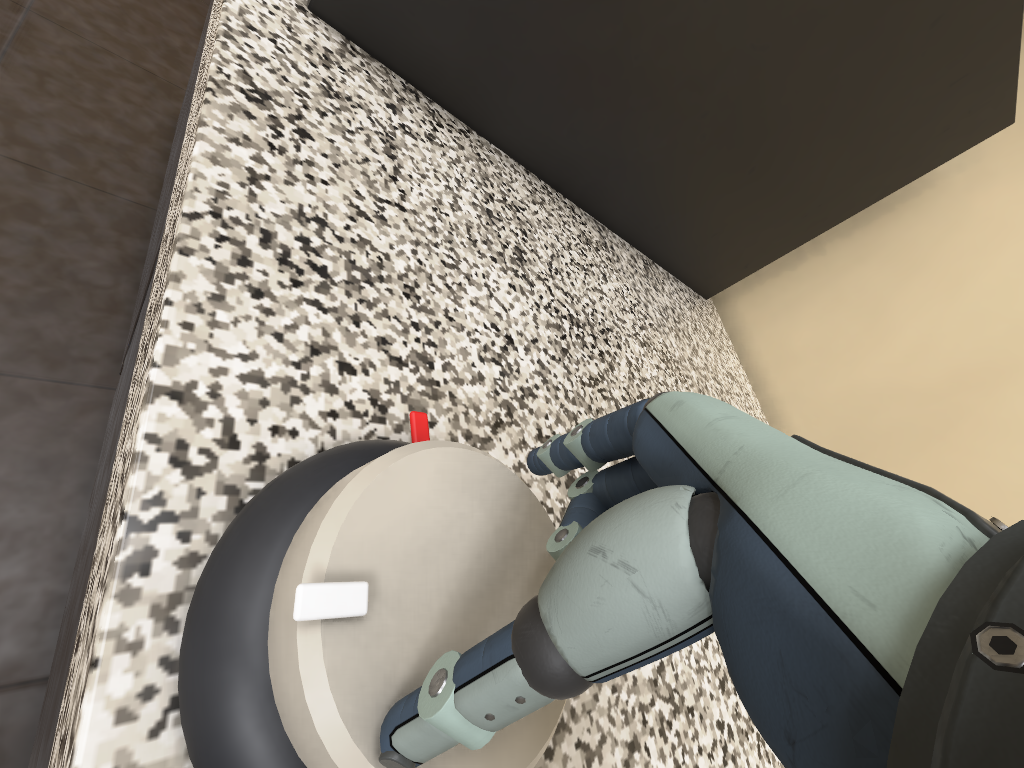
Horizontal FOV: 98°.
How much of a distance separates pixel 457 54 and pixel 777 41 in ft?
0.90

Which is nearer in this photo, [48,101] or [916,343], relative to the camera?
[916,343]

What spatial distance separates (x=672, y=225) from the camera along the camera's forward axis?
0.56m

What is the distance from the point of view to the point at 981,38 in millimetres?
411

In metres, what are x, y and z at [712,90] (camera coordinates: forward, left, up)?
(0.410, -0.186, 0.272)

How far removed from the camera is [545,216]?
1.414ft

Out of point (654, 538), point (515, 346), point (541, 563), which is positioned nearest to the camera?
point (654, 538)

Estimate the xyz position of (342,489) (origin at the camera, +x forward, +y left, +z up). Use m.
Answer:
(0.129, 0.049, -0.031)

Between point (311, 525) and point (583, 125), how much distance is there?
427 mm

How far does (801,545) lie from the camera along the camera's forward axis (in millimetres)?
58

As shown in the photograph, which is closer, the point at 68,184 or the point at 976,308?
the point at 976,308

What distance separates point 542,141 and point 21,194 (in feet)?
3.69

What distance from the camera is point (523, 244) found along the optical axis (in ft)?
1.23

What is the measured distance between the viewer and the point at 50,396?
0.79 meters

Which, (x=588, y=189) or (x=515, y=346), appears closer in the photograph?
(x=515, y=346)

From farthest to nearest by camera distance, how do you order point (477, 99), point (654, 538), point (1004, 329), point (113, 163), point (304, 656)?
point (113, 163), point (1004, 329), point (477, 99), point (304, 656), point (654, 538)

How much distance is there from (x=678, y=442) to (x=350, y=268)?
194mm

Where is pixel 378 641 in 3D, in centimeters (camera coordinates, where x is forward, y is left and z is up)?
(11.3, 3.4, -6.6)

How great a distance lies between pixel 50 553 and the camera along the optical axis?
2.321 ft

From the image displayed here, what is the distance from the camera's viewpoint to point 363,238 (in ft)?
0.81

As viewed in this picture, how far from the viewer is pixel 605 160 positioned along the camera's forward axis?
45.8 centimetres

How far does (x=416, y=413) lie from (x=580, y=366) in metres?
0.20

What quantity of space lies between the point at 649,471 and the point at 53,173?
55.02 inches
